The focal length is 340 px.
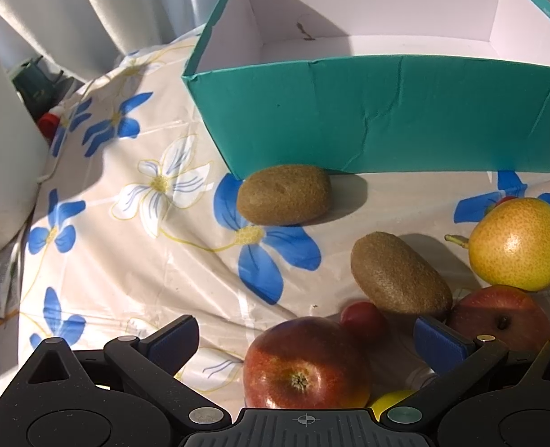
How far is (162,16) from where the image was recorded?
423 millimetres

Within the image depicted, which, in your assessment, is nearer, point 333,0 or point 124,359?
point 124,359

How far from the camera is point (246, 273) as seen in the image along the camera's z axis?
232mm

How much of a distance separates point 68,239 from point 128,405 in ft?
0.953

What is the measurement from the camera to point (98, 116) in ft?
1.236

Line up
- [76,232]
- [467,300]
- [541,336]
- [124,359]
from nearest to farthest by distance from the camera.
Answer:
[124,359] < [541,336] < [467,300] < [76,232]

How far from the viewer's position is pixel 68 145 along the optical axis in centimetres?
36.8

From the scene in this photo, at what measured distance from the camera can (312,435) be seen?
0.175 feet

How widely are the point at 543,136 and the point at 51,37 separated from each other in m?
0.585

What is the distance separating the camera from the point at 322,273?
0.719ft

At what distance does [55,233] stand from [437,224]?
0.356 m

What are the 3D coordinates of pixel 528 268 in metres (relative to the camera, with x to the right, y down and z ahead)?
(0.135, 0.023, 0.141)

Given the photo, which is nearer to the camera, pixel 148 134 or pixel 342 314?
pixel 342 314

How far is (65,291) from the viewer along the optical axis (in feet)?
0.864

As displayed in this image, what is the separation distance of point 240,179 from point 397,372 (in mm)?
184

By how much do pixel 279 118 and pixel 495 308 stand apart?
16.6 cm

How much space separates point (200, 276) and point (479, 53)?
0.365 metres

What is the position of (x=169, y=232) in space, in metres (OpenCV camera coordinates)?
(-0.082, 0.007, 0.255)

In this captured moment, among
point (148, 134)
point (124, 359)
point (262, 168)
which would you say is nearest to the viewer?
point (124, 359)

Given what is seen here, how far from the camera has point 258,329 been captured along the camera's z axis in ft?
0.683

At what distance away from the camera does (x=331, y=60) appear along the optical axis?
0.159m

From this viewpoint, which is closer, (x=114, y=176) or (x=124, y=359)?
(x=124, y=359)

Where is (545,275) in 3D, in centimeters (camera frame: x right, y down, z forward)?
(14.7, 2.7, 13.8)
